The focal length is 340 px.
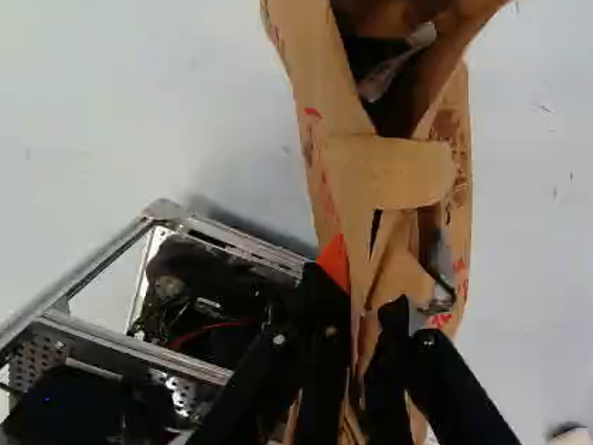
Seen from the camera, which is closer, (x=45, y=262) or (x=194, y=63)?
(x=194, y=63)

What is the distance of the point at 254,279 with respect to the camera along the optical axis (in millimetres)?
592

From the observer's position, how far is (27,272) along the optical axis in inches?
32.29

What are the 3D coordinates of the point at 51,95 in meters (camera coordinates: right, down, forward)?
(-0.403, -0.213, 0.615)

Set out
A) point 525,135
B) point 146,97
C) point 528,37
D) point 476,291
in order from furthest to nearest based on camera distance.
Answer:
1. point 476,291
2. point 146,97
3. point 525,135
4. point 528,37

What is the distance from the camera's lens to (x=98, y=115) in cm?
61.7

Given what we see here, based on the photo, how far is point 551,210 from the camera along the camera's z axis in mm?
543

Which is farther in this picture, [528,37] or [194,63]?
[194,63]

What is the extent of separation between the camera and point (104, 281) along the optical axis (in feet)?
2.633

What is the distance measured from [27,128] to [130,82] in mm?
221

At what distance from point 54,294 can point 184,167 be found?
29.2cm

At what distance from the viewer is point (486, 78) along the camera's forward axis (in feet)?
1.534

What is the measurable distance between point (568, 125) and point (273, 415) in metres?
0.608

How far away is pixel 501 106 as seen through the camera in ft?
1.581

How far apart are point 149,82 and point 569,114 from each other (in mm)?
681

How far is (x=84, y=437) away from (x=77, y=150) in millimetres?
496

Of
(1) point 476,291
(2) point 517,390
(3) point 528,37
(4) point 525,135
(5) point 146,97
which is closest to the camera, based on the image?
(3) point 528,37

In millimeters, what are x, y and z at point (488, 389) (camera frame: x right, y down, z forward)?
(458, 398, 766)

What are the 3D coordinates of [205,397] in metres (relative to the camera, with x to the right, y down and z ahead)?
(-0.089, 0.179, 0.380)

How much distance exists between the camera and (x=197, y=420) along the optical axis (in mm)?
381

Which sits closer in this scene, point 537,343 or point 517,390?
point 537,343

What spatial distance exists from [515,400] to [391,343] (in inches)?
35.64

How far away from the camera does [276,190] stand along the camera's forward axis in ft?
2.044
